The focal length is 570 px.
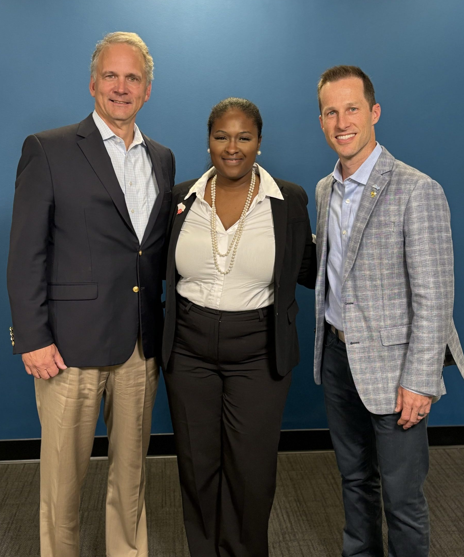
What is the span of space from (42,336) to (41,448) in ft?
1.54

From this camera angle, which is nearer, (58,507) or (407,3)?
(58,507)

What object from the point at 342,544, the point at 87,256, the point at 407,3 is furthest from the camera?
the point at 407,3

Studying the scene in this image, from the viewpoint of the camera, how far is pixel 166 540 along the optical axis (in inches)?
99.9

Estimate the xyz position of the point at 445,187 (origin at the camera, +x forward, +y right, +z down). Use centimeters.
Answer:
(318, 119, -51)

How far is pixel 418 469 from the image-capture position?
1917mm

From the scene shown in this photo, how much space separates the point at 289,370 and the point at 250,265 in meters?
0.44

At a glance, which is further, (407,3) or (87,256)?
(407,3)

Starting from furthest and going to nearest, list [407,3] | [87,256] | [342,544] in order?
[407,3], [342,544], [87,256]

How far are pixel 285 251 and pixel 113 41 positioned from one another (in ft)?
3.21

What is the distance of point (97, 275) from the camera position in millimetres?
1993

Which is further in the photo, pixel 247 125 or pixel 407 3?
pixel 407 3

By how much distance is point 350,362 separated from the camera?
1920 mm

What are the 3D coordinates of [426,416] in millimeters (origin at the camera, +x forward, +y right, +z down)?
(1945, 660, 470)

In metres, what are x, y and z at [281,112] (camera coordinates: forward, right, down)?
(3.03, 0.26, -0.88)

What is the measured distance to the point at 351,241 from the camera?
188 cm

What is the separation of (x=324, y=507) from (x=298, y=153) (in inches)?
71.6

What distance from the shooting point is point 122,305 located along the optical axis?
2.07 meters

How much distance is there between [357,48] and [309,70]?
10.9 inches

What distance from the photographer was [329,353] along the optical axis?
2.13 meters

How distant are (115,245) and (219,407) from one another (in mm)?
702

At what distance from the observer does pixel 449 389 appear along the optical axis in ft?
11.1

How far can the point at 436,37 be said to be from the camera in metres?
3.00
